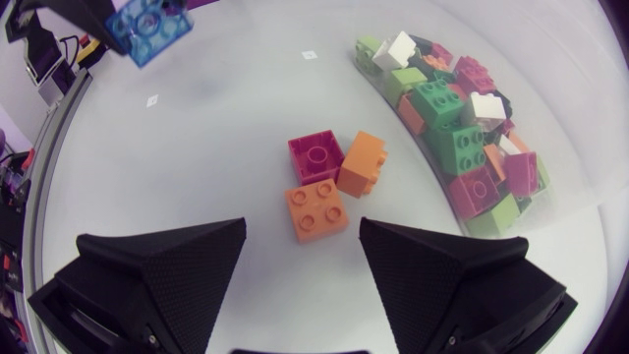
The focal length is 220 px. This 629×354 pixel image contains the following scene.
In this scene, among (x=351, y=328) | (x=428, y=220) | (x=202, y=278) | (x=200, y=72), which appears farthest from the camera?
(x=200, y=72)

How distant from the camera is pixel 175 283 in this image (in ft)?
0.157

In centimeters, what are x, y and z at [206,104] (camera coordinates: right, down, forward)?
(-10.0, -6.2, 20.5)

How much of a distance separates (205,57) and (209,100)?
3.89 inches

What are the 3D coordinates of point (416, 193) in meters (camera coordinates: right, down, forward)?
(0.084, 0.021, 0.154)

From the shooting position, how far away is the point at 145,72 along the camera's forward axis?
0.838ft

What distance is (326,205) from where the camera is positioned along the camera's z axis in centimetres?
13.1

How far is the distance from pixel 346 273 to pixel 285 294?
0.132 ft

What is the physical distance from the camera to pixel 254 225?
0.145 metres

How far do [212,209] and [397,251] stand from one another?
127 mm

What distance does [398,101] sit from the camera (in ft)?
0.588

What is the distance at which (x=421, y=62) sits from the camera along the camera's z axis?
0.127 m

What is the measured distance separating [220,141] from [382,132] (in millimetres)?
139

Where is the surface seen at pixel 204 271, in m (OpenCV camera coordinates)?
(-0.035, 0.037, 0.065)

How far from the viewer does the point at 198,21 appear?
1.115 feet

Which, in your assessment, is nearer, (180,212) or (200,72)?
(180,212)

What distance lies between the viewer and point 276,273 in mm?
128

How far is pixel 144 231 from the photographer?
13.9 centimetres

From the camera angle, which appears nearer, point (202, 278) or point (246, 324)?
point (202, 278)

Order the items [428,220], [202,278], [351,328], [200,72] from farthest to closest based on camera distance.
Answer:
[200,72]
[428,220]
[351,328]
[202,278]

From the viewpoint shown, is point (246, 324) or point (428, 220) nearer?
point (246, 324)

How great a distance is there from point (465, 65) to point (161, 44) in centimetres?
15.0

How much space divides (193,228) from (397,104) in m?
0.182
